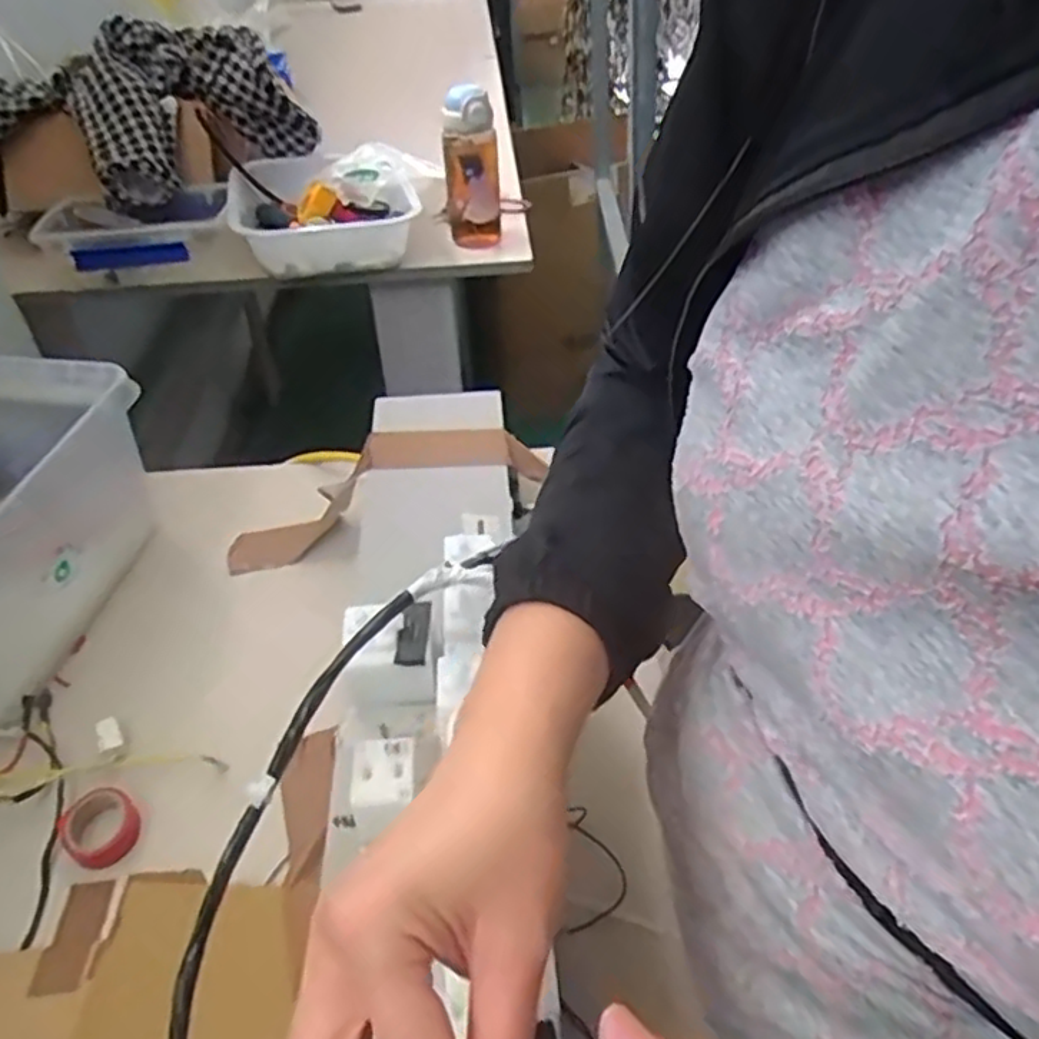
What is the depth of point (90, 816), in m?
0.49
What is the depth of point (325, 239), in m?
1.14
